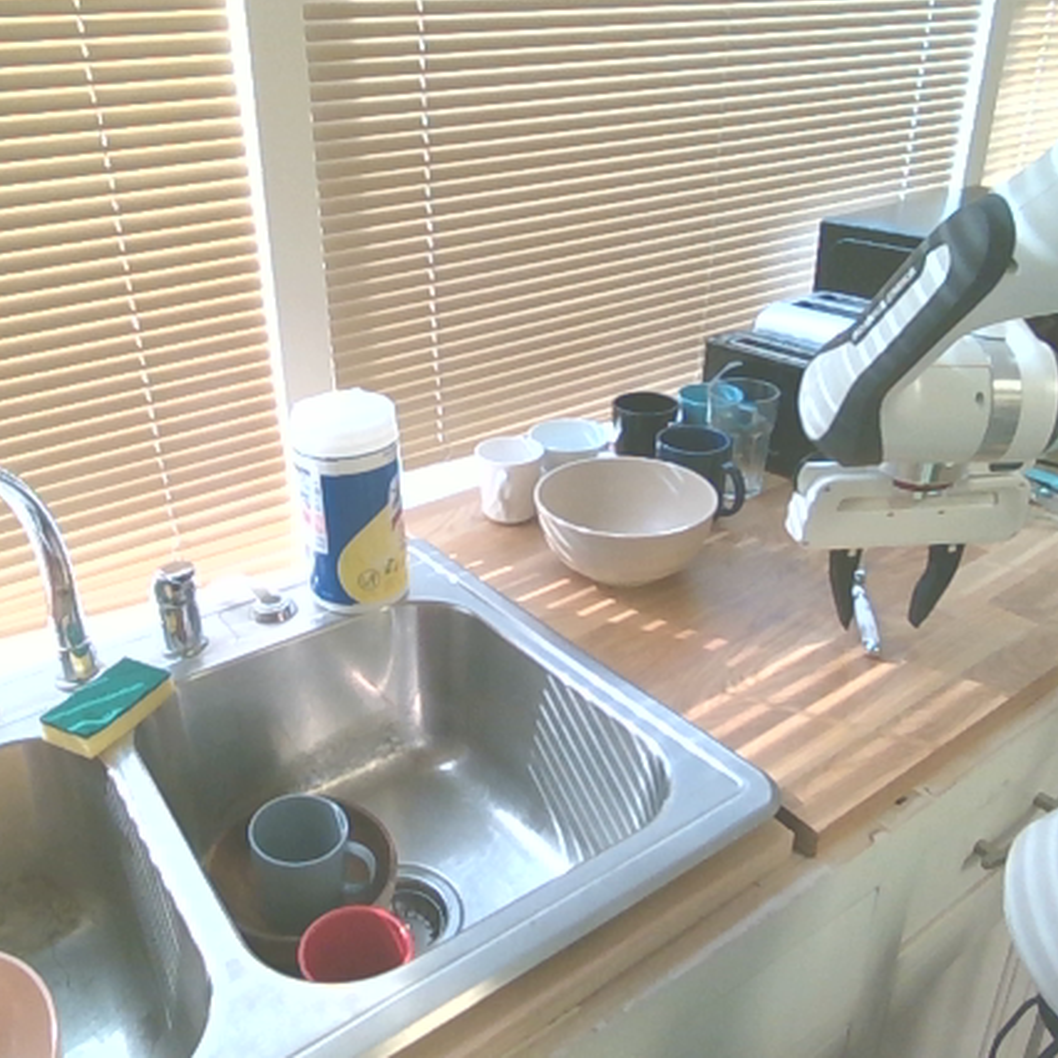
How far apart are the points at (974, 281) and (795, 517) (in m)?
0.342
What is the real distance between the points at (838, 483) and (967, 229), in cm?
31.9
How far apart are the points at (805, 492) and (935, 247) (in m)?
0.305
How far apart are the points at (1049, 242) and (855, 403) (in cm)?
17.5
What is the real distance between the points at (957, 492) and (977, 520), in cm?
3.5
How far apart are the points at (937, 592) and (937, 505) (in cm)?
9.9
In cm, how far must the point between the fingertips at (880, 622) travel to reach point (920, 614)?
3.6
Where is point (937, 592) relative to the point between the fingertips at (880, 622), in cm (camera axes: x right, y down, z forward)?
3.8, -3.2, -3.0
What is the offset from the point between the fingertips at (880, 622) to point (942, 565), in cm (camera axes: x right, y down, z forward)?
3.5, -5.9, -4.3
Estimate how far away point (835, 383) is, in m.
0.694
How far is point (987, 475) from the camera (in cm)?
81.4
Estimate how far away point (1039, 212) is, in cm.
52.7
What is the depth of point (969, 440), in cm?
69.0
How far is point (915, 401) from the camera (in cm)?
68.4
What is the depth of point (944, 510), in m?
0.848
